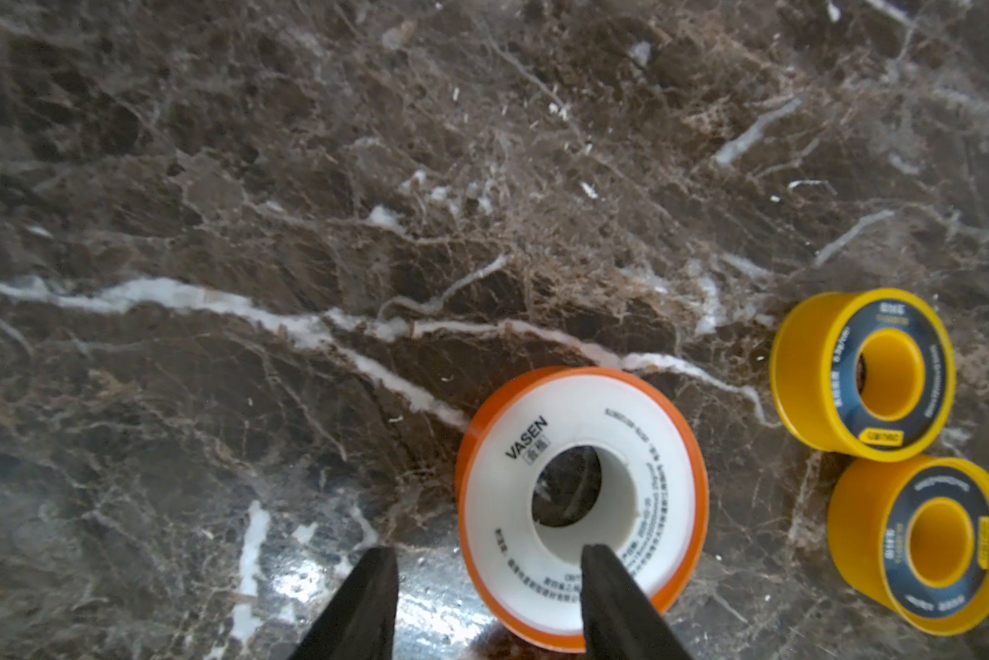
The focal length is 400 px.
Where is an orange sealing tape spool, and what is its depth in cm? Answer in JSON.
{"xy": [555, 410], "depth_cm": 11.2}
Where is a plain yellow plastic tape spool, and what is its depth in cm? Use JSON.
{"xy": [861, 416], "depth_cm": 13.1}
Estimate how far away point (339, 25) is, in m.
0.124
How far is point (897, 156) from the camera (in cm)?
15.5
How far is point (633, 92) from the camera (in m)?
0.138
